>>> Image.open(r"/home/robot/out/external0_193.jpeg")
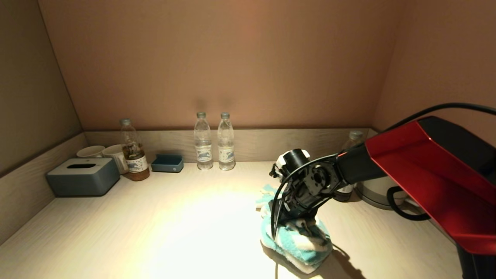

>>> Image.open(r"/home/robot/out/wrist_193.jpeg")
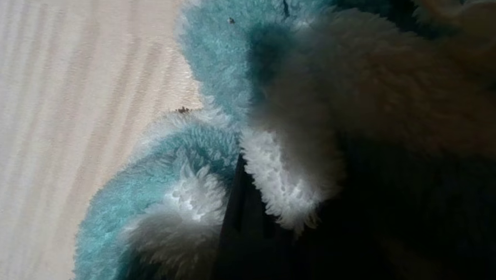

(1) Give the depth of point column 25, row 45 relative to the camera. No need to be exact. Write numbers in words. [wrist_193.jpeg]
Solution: Fifteen centimetres
